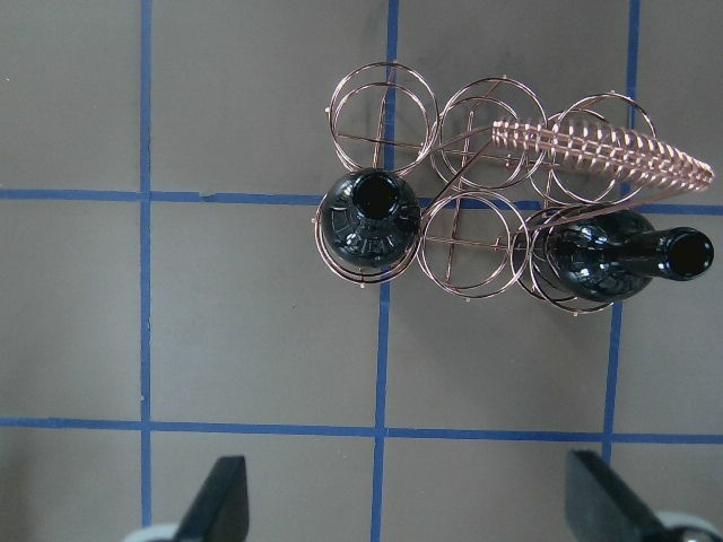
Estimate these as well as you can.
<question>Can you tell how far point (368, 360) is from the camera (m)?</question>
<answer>0.54 m.</answer>
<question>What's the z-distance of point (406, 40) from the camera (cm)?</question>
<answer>51 cm.</answer>
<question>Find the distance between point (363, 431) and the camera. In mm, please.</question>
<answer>544 mm.</answer>
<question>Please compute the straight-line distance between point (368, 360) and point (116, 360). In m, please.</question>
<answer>0.26 m.</answer>
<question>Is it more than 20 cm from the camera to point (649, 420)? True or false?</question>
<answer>True.</answer>
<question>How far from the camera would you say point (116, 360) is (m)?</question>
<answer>0.54 m.</answer>
